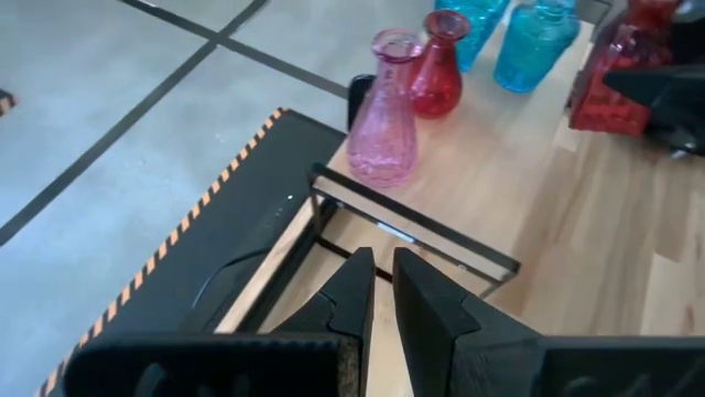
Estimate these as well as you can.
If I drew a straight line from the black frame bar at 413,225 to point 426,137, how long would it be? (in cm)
12.2
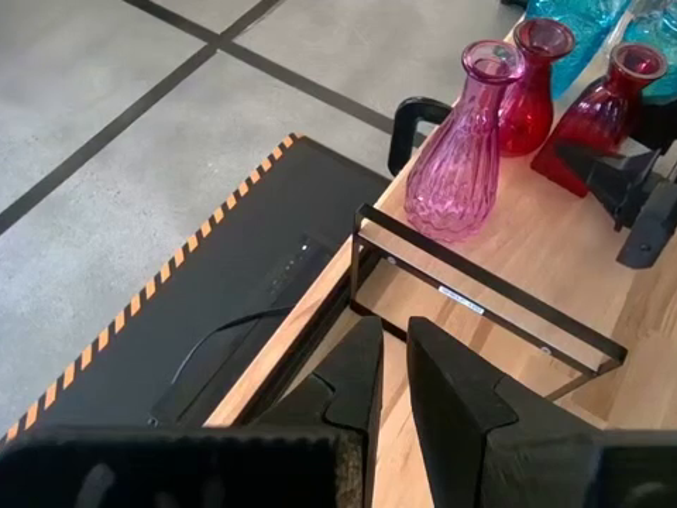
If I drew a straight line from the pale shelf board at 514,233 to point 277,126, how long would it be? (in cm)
154.1
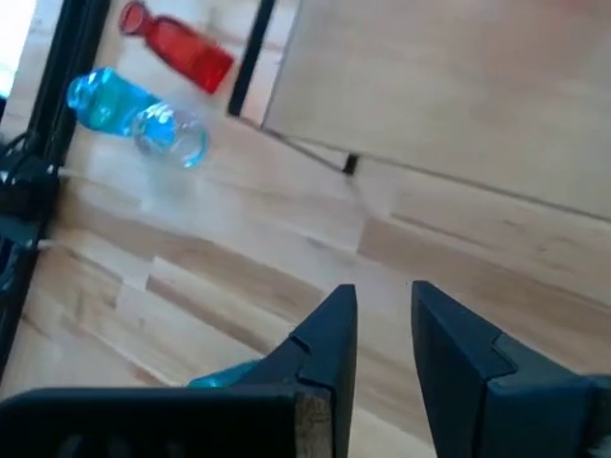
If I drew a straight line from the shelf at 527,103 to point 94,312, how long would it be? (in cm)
56.3
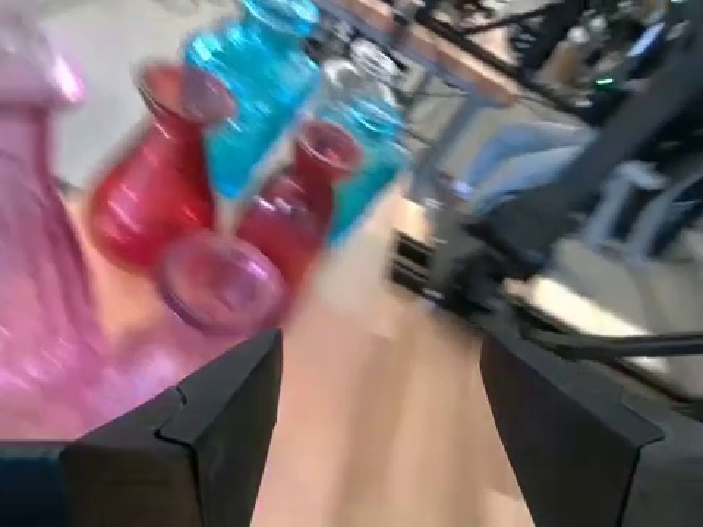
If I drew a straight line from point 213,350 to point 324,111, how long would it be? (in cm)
20.3
